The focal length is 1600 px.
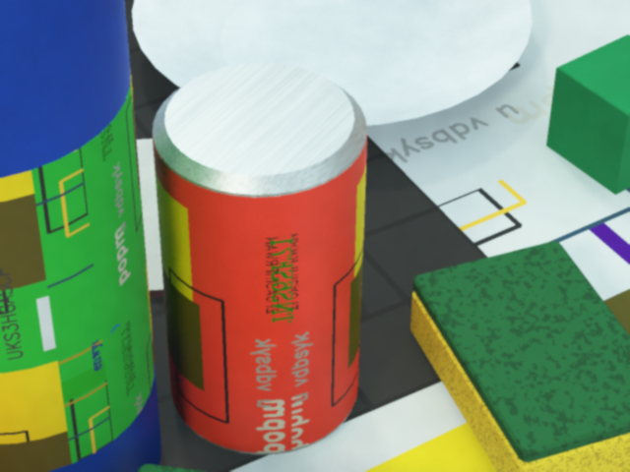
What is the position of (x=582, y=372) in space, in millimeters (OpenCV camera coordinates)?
(90, 46, 540)

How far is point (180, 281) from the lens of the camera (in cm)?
50.5

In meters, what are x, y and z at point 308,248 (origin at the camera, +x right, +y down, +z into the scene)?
(-0.002, 0.004, 0.485)

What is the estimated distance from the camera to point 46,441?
479mm

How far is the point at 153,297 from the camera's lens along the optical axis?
0.605 metres

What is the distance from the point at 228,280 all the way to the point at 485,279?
121 millimetres

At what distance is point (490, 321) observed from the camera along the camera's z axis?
55.8 cm

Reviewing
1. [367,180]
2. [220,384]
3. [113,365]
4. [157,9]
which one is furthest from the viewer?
[157,9]

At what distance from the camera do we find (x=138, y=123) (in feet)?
2.260

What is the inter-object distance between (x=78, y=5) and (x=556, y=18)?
399 mm

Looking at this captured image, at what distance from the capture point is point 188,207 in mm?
480

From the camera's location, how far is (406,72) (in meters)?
0.712

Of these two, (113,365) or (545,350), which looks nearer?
(113,365)

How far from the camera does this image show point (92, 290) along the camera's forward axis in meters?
0.455

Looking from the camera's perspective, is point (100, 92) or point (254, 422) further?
point (254, 422)

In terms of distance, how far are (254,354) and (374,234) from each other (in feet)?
0.451

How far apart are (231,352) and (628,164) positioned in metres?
0.216
